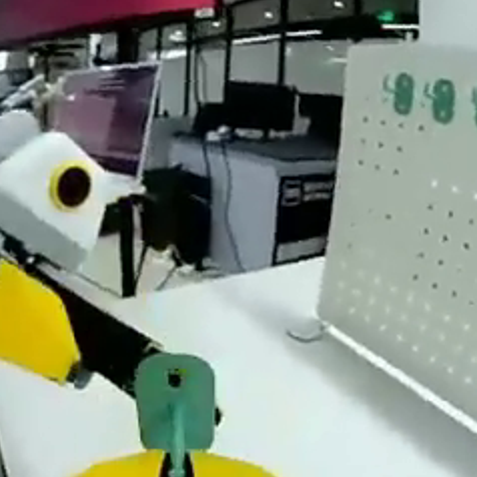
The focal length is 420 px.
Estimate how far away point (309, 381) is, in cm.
44.8
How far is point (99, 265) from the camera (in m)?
2.712
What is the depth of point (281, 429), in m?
0.376
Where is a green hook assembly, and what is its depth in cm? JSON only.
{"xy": [175, 405], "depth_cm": 12.6}
